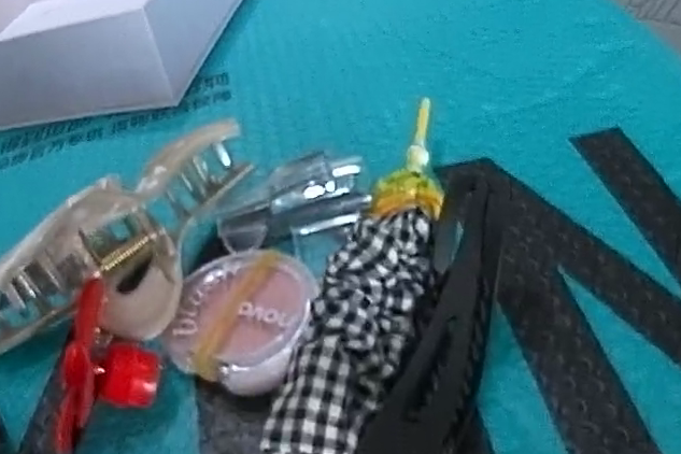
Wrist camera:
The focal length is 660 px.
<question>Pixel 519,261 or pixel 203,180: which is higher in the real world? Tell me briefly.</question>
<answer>Pixel 203,180 is higher.</answer>
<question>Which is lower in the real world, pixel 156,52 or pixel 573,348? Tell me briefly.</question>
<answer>It's pixel 573,348.</answer>
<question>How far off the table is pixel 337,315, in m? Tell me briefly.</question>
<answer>It's 0.023 m up.</answer>
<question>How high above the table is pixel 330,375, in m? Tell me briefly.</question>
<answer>It's 0.020 m up.</answer>
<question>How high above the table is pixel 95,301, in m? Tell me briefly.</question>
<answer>Its height is 0.029 m.</answer>
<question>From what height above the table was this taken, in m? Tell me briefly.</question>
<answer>The camera is at 0.161 m.</answer>
